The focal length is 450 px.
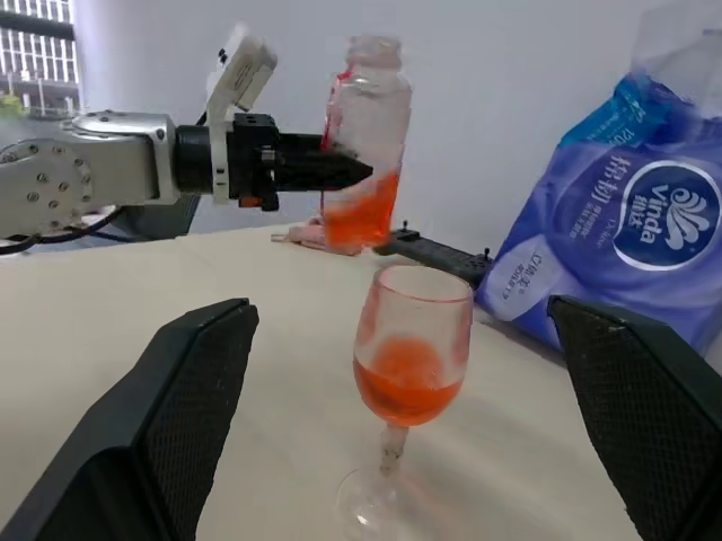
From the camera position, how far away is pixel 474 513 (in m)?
0.31

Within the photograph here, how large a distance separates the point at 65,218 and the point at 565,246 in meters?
0.51

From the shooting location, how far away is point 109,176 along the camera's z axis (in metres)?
0.28

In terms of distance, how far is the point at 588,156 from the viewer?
556 millimetres

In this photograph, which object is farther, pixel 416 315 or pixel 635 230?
pixel 635 230

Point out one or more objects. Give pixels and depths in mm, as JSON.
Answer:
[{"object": "little drink", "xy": [361, 213], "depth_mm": 351}]

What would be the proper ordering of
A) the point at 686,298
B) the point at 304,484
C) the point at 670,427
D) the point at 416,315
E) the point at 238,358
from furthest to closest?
the point at 686,298 > the point at 304,484 > the point at 416,315 > the point at 238,358 > the point at 670,427

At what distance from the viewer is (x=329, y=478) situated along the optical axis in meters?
0.33

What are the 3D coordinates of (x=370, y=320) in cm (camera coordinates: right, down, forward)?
(0.9, 2.8, 26.2)

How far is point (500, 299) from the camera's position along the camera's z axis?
0.57 m

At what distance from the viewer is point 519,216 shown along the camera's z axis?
23.32 inches

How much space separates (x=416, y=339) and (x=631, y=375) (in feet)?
0.57

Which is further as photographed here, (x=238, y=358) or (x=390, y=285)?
(x=390, y=285)

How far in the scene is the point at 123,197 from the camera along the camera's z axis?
294 millimetres

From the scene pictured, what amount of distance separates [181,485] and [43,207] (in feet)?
0.86

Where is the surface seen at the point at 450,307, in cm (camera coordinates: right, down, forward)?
(5.3, 1.9, 24.5)

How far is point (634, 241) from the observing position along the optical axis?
495mm

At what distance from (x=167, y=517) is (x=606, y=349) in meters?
0.08
